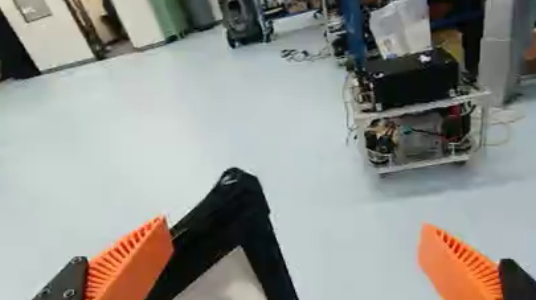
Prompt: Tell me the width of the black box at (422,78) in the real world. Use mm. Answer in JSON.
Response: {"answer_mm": 193}

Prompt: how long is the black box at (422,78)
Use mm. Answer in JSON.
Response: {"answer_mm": 340}

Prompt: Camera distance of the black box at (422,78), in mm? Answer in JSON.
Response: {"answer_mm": 1194}

